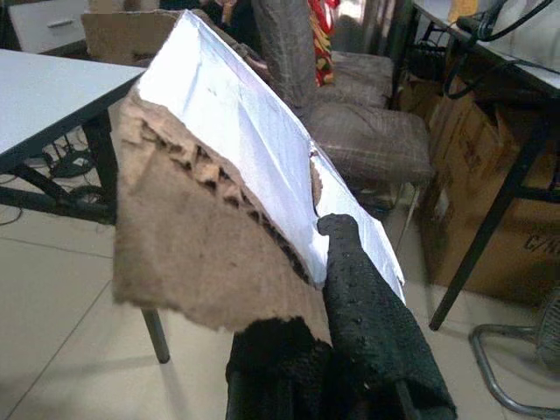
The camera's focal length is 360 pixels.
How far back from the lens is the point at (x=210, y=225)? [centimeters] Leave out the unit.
6.6
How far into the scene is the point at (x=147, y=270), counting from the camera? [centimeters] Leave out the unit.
5.2
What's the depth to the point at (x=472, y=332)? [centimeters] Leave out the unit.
98.4
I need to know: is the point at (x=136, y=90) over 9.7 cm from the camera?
No
